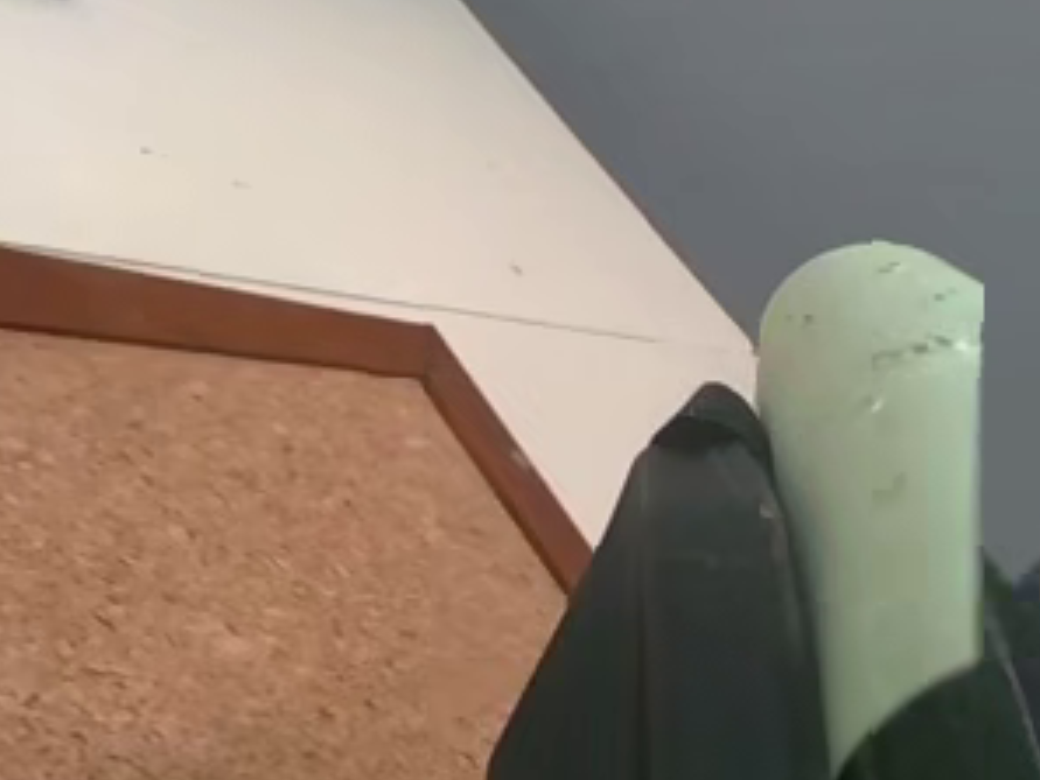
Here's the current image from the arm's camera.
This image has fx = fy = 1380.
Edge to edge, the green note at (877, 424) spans 0.010 metres.
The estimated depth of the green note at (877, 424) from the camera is 0.076 metres.
